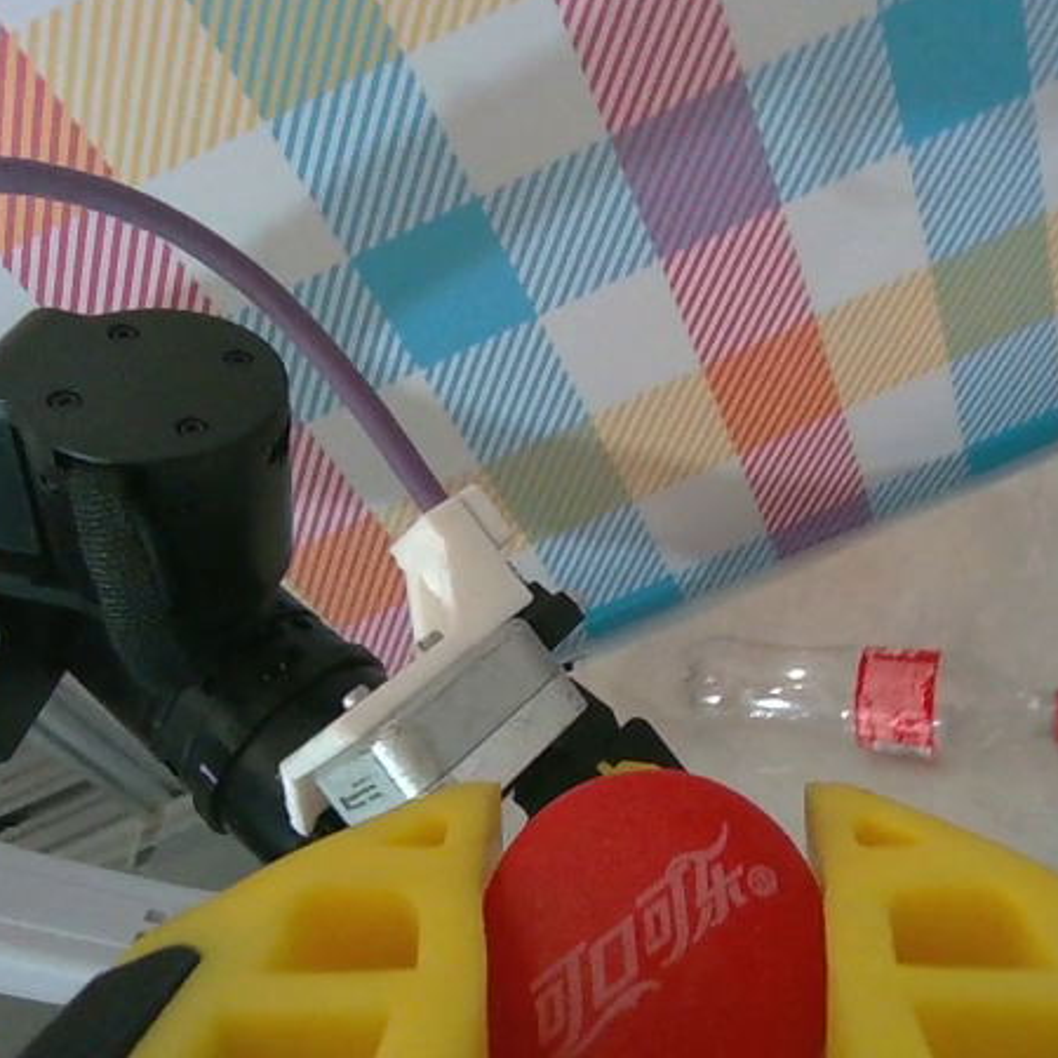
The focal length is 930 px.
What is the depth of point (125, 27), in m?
0.47
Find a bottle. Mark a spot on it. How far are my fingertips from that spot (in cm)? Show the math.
Where the fingertips would meet: pixel (655, 845), depth ~ 9.3 cm
Bottle: pixel (899, 699), depth ~ 52.9 cm
Ahead = object depth - fingertip depth = 52.9 - 9.3 = 43.6 cm
Right of the fingertips ~ 14.7 cm
Down from the fingertips ~ 8.1 cm
Straight-line distance = sqrt(ahead**2 + right**2 + down**2) = sqrt(43.6**2 + 14.7**2 + 8.1**2) = 46.7 cm
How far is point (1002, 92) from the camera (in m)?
0.58
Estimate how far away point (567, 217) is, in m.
0.57
